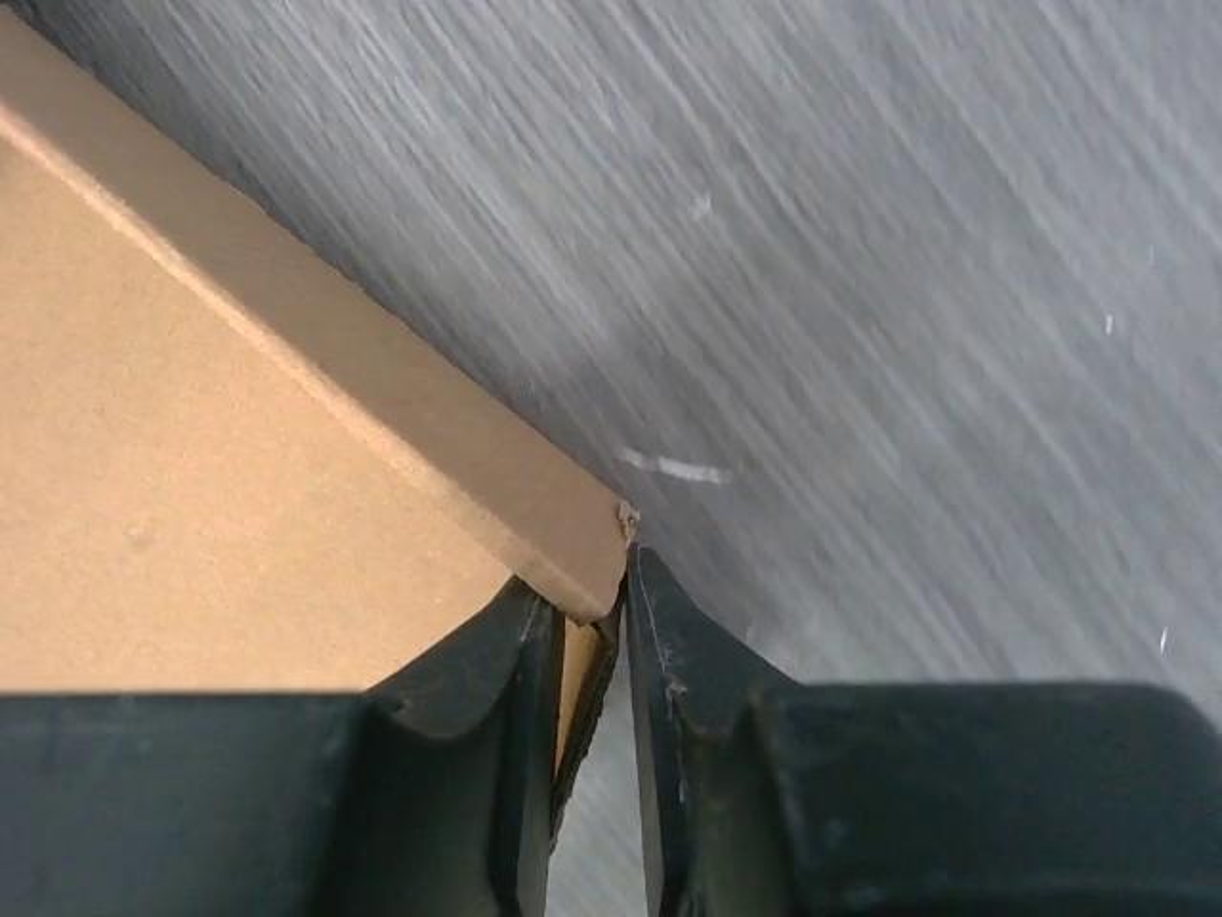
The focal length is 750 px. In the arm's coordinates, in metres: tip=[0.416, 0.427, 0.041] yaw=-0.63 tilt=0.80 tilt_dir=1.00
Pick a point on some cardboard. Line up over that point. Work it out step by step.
Cardboard: pixel (260, 495)
Where the gripper would land: (589, 557)
Gap right in the picture ≈ -0.079 m
Gap up in the picture ≈ 0.009 m
Picture right, in the arm's axes = (cos(yaw), sin(yaw)) = (cos(-0.63), sin(-0.63)) = (0.808, -0.589)
Picture up, in the arm's axes = (-sin(yaw), cos(yaw)) = (0.589, 0.808)
Move = gap right * picture right + gap up * picture up = -0.079 * (0.808, -0.589) + 0.009 * (0.589, 0.808) = (-0.059, 0.054) m
Goal = tip + move = (0.416, 0.427) + (-0.059, 0.054) = (0.357, 0.481) m
Distance to move = sqrt((-0.059)^2 + 0.054^2) = 0.080 m
Lined up already (within 0.02 m)? 0.080 >= 0.02, so no
